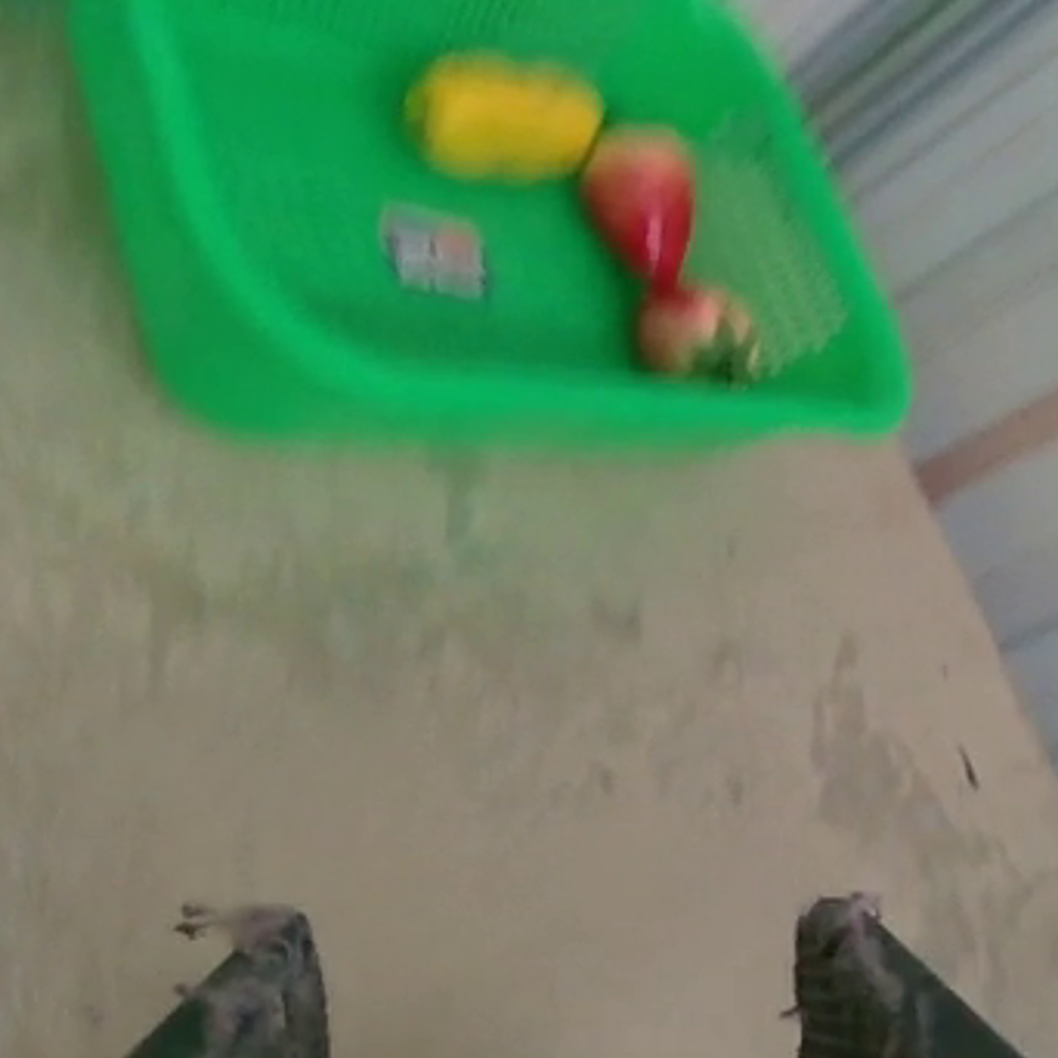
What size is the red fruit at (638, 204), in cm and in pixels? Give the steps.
Actual span ~ 7.1 cm
Opposite edges: (638, 128), (638, 273)
Span in pixels = 273 - 128 = 145 px
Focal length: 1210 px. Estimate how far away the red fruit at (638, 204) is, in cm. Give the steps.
Depth = focal length * actual span / span in pixels = 1210 * 7.1 / 145 = 59.2 cm
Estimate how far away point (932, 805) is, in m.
0.607
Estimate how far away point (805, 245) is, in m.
0.596
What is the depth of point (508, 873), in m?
0.418
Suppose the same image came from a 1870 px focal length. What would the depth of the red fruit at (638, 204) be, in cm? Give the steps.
Depth = focal length * actual span / span in pixels = 1870 * 7.1 / 145 = 91.6 cm
